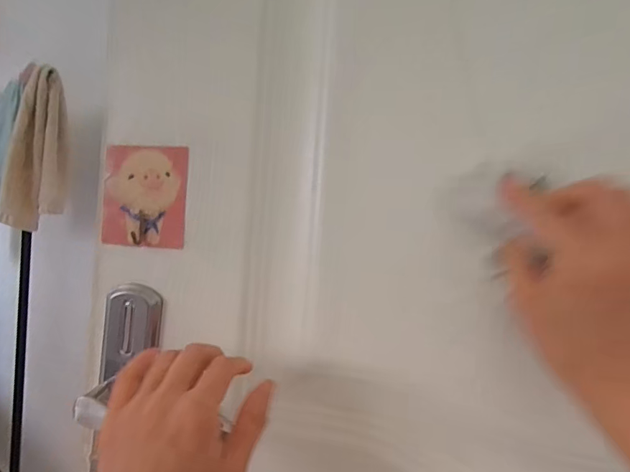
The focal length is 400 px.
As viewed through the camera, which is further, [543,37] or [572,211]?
[543,37]

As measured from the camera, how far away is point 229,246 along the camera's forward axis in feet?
1.074

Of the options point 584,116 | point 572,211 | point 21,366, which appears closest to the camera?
point 572,211

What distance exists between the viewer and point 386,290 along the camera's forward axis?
1.036ft

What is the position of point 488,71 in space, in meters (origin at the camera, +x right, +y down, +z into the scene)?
(0.126, -0.121, 0.309)

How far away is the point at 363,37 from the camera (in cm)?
31.6

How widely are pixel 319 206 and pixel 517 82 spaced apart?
0.168 m

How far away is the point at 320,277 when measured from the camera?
323 millimetres

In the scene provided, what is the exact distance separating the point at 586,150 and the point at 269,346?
27.0cm

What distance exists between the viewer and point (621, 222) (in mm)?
237

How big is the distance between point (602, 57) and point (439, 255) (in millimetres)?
180

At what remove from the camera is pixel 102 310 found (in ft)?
1.090

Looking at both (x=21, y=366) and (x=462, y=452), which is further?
(x=21, y=366)

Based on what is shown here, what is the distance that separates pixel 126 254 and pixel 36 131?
704 mm

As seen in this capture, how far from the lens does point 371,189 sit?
31.5cm

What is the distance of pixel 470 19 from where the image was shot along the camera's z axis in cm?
31.1

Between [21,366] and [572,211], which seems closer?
[572,211]

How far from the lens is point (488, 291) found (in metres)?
0.306

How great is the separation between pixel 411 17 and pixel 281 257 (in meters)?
0.209

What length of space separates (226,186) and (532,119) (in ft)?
0.762

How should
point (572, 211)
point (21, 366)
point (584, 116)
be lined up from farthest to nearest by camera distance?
point (21, 366)
point (584, 116)
point (572, 211)

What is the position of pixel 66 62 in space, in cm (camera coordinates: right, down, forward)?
(-95.1, -66.4, 145.0)

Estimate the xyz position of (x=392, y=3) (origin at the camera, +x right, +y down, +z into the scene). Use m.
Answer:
(0.058, -0.177, 0.313)
